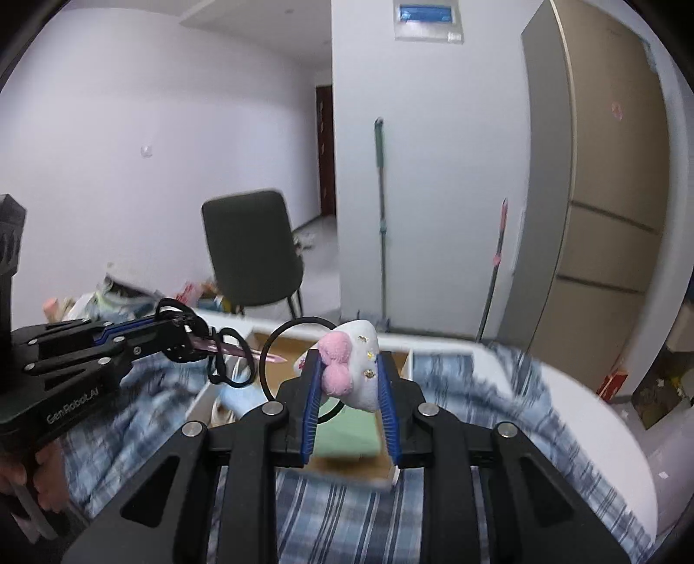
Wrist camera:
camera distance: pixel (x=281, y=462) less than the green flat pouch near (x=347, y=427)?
yes
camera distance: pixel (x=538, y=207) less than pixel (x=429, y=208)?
yes
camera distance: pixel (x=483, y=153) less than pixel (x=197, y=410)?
no
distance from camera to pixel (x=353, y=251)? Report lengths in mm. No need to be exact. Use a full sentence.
Looking through the camera, pixel (x=353, y=251) is about 1431 mm away.
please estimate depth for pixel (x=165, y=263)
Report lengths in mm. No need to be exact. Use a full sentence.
Looking through the camera, pixel (x=165, y=263) is about 1641 mm away.
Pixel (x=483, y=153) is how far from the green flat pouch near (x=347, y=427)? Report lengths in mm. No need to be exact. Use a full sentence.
Measured point to point, the green flat pouch near (x=347, y=427) and pixel (x=483, y=153) are 1232 mm apart.
